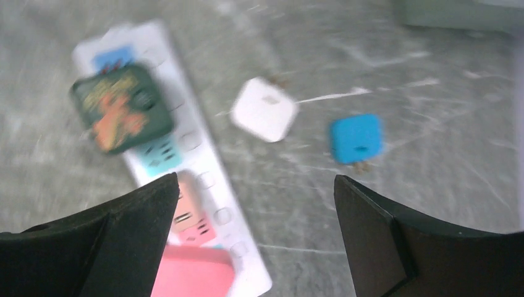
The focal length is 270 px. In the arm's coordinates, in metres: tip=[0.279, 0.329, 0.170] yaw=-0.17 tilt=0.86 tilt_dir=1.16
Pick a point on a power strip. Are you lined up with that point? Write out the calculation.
Power strip: pixel (182, 151)
Going straight down, the gripper lands at: (224, 157)
Gap right in the picture ≈ -0.044 m
Gap up in the picture ≈ 0.011 m
Picture right, in the arm's axes = (cos(yaw), sin(yaw)) = (cos(-0.17), sin(-0.17)) = (0.986, -0.169)
Picture up, in the arm's axes = (-sin(yaw), cos(yaw)) = (0.169, 0.986)
Move = gap right × picture right + gap up × picture up = -0.044 × (0.986, -0.169) + 0.011 × (0.169, 0.986) = (-0.042, 0.018) m
Goal = tip + move = (0.279, 0.329) + (-0.042, 0.018) = (0.237, 0.347) m
Length of the move = √((-0.042)² + 0.018²) = 0.046 m
Lined up (within 0.02 m)? 0.046 ≥ 0.02, so no
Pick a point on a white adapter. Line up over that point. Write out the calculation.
White adapter: pixel (264, 111)
Going straight down, the gripper lands at: (224, 157)
Gap right in the picture ≈ 0.042 m
Gap up in the picture ≈ 0.052 m
Picture right, in the arm's axes = (cos(yaw), sin(yaw)) = (cos(-0.17), sin(-0.17)) = (0.986, -0.169)
Picture up, in the arm's axes = (-sin(yaw), cos(yaw)) = (0.169, 0.986)
Move = gap right × picture right + gap up × picture up = 0.042 × (0.986, -0.169) + 0.052 × (0.169, 0.986) = (0.050, 0.044) m
Goal = tip + move = (0.279, 0.329) + (0.050, 0.044) = (0.329, 0.373) m
Length of the move = √(0.050² + 0.044²) = 0.067 m
Lined up to begin with (within 0.02 m)? 0.067 ≥ 0.02, so no
